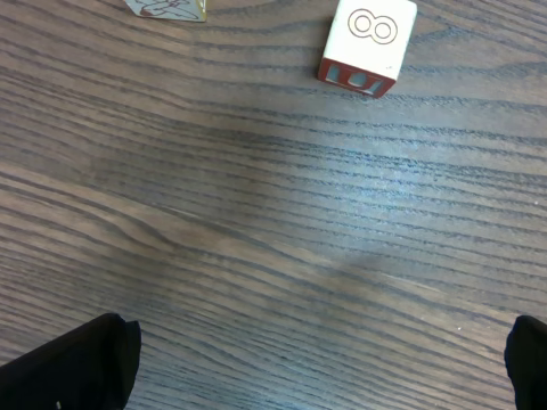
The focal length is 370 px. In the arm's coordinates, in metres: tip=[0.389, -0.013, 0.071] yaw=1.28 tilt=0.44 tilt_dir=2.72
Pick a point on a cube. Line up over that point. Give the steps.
Cube: pixel (372, 26)
Going straight down, the gripper lands at: (296, 276)
Error right in the picture ≈ 0.026 m
Error up in the picture ≈ 0.102 m
Picture right, in the arm's axes = (cos(yaw), sin(yaw)) = (cos(1.28), sin(1.28)) = (0.287, 0.958)
Picture up, in the arm's axes = (-sin(yaw), cos(yaw)) = (-0.958, 0.287)
Move = error right · picture right + error up · picture up = 0.026 · (0.287, 0.958) + 0.102 · (-0.958, 0.287) = (-0.090, 0.054) m
New position = tip + move = (0.389, -0.013) + (-0.090, 0.054) = (0.299, 0.041) m
Distance to move = √((-0.090)² + 0.054²) = 0.105 m
Lined up before moving (within 0.02 m)? 0.105 ≥ 0.02, so no
